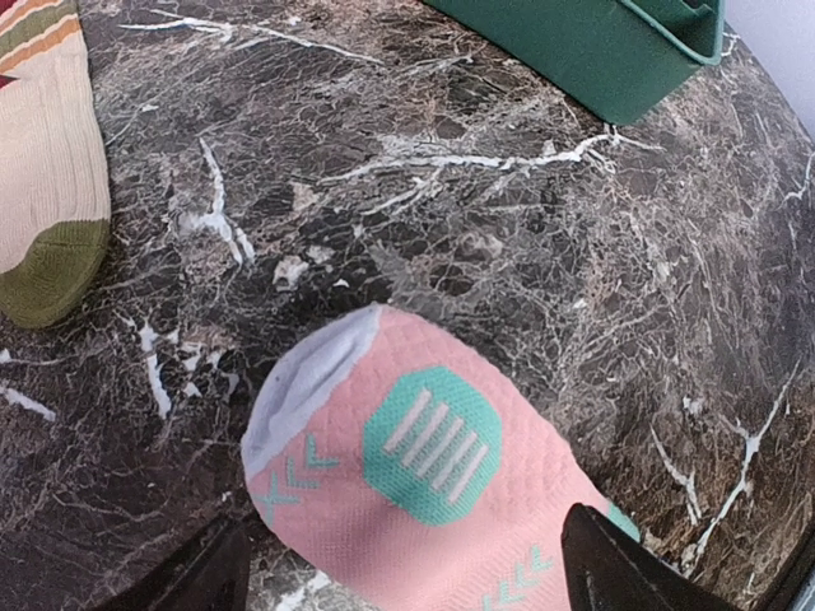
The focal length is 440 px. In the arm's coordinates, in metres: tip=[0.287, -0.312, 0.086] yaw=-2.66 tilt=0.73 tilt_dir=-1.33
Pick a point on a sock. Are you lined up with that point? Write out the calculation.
Sock: pixel (400, 463)
Where the gripper would land if lowered straight down: (378, 508)
Offset right in the picture ≈ 0.007 m
Offset up in the picture ≈ 0.014 m
Picture right, in the arm's axes = (cos(yaw), sin(yaw)) = (cos(-2.66), sin(-2.66)) = (-0.886, -0.463)
Picture up, in the arm's axes = (-sin(yaw), cos(yaw)) = (0.463, -0.886)
Move = offset right · picture right + offset up · picture up = 0.007 · (-0.886, -0.463) + 0.014 · (0.463, -0.886) = (0.000, -0.016) m
New position = tip + move = (0.287, -0.312) + (0.000, -0.016) = (0.287, -0.328) m
Length of the move = √(0.000² + (-0.016)²) = 0.016 m
Lined up (within 0.02 m)? 0.016 < 0.02, so yes
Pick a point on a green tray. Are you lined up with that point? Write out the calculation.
Green tray: pixel (618, 54)
Where the gripper would land if lowered straight down: (378, 508)
Offset right in the picture ≈ 0.127 m
Offset up in the picture ≈ 0.206 m
Picture right, in the arm's axes = (cos(yaw), sin(yaw)) = (cos(-2.66), sin(-2.66)) = (-0.886, -0.463)
Picture up, in the arm's axes = (-sin(yaw), cos(yaw)) = (0.463, -0.886)
Move = offset right · picture right + offset up · picture up = 0.127 · (-0.886, -0.463) + 0.206 · (0.463, -0.886) = (-0.017, -0.241) m
New position = tip + move = (0.287, -0.312) + (-0.017, -0.241) = (0.270, -0.553) m
Length of the move = √((-0.017)² + (-0.241)²) = 0.242 m
Lined up (within 0.02 m)? 0.242 ≥ 0.02, so no
